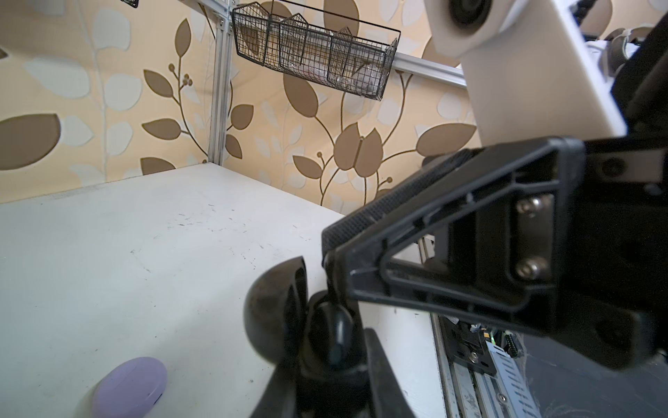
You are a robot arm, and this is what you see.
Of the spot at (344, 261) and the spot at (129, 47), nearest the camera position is the spot at (344, 261).
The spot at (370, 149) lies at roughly 70 cm from the camera.
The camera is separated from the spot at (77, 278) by 29 cm.
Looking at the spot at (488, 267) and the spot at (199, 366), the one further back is the spot at (199, 366).
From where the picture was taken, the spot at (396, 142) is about 67 cm away.
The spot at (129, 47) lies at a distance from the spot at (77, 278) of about 46 cm.
